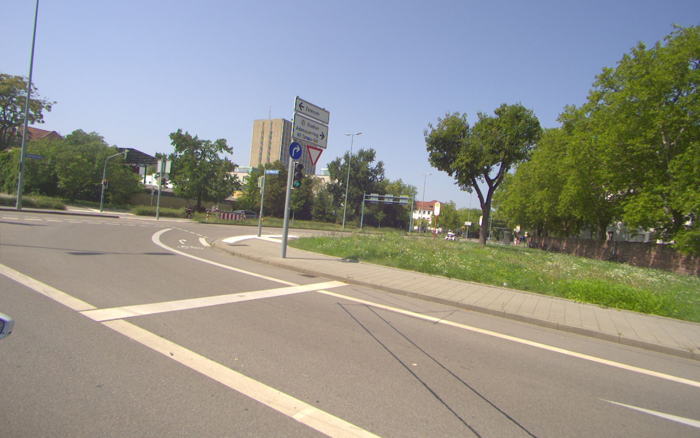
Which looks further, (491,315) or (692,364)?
(491,315)

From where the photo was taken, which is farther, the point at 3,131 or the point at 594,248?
the point at 3,131

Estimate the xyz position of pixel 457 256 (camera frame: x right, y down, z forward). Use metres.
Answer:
(4.34, 1.11, 14.80)

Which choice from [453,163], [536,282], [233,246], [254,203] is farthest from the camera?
[254,203]

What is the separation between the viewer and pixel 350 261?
13.1 m

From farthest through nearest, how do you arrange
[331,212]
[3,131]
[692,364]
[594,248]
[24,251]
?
[331,212]
[3,131]
[594,248]
[24,251]
[692,364]

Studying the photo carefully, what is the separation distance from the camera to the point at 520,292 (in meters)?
10.1

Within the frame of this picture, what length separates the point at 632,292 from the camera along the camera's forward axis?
933 centimetres

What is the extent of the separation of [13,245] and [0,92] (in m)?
59.6

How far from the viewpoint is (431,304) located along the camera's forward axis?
8157 mm

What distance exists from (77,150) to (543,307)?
46.1 metres

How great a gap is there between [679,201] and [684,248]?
11.9ft

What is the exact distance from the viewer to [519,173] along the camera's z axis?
175ft

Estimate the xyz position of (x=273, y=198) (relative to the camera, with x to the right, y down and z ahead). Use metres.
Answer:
(-14.74, -5.47, 68.07)

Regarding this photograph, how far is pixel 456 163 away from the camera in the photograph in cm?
2484

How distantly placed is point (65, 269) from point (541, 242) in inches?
2633

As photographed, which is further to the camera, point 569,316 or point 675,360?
point 569,316

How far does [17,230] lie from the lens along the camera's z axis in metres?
11.9

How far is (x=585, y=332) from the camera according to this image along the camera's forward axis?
6962 millimetres

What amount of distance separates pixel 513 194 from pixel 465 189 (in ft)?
109

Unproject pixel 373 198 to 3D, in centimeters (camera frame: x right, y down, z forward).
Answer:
(443, -595, 7408)

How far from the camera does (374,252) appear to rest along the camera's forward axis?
1405 centimetres

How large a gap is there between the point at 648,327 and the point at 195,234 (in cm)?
1715
